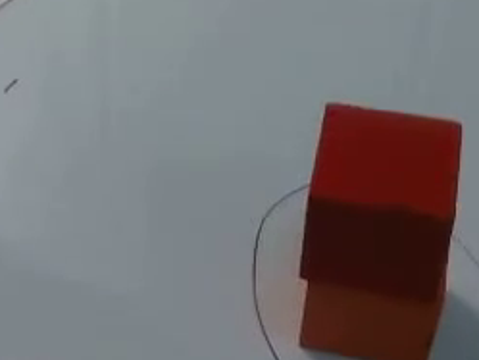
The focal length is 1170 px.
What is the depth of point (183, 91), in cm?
60.2
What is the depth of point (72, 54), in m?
0.629
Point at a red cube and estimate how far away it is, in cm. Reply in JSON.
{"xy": [379, 205], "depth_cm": 40.2}
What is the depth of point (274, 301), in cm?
49.7
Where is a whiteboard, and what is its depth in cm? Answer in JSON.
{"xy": [47, 201], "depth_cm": 54.9}
